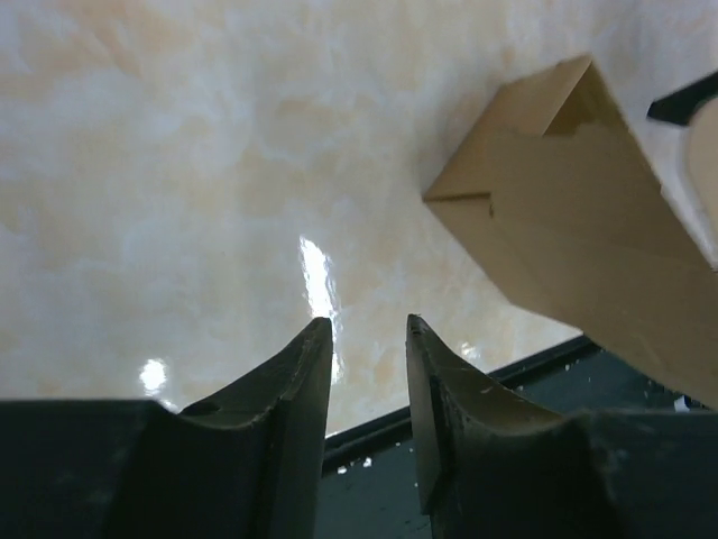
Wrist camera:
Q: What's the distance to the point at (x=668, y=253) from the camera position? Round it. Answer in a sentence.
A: Its depth is about 15 cm.
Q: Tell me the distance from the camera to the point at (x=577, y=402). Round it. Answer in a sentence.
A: I'd estimate 35 cm.
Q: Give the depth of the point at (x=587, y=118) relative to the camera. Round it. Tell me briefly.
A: Maybe 25 cm.
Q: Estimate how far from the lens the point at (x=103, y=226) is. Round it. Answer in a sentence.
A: It's about 18 cm away.
